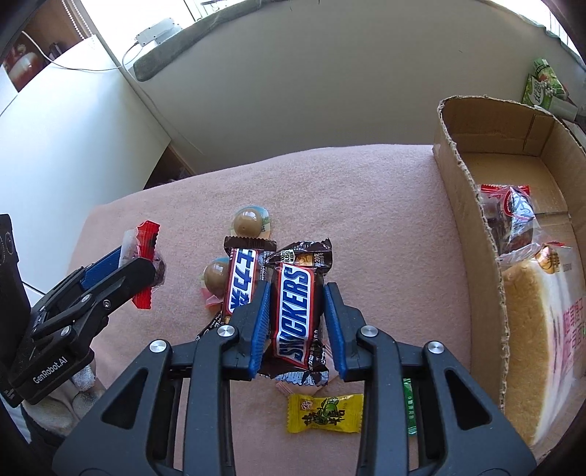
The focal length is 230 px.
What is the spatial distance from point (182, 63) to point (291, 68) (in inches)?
11.55

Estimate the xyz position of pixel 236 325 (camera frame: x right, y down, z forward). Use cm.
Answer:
(-2.3, 3.8, 8.2)

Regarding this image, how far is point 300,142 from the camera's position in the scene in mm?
655

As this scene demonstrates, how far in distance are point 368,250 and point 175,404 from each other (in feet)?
0.488

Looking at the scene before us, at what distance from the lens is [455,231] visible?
0.142 meters

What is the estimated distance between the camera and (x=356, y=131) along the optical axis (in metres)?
0.594

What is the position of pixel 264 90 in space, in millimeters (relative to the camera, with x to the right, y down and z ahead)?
(-79, -366, 503)

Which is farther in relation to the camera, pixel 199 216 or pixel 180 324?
pixel 199 216

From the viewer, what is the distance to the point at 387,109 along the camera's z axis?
0.513 meters

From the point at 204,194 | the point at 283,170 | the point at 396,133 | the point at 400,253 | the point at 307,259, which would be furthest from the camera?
the point at 396,133

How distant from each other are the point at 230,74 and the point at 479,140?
55.8 cm

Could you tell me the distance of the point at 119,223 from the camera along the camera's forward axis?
282 mm

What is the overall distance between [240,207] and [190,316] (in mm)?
113

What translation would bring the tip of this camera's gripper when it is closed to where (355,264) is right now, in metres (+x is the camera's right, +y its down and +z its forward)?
(0.042, -0.013, 0.026)

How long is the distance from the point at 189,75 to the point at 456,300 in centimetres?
69.5

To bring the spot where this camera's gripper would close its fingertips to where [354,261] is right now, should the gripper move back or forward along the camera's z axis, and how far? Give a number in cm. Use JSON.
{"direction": "forward", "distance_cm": 2.7}

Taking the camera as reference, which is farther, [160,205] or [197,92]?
[197,92]

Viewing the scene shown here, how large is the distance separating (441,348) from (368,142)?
66.5cm

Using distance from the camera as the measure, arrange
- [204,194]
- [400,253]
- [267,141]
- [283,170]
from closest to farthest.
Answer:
1. [400,253]
2. [283,170]
3. [204,194]
4. [267,141]

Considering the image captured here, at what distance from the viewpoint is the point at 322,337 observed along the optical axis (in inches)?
4.22

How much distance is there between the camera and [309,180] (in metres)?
0.204

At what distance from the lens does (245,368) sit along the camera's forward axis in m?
0.063

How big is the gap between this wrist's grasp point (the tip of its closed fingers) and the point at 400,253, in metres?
0.079

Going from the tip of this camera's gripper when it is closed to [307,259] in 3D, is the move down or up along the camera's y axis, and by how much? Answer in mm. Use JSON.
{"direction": "up", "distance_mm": 21}

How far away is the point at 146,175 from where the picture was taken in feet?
1.905

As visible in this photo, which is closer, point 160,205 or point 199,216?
point 199,216

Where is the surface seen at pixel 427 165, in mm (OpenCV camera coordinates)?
(123, -60, 176)
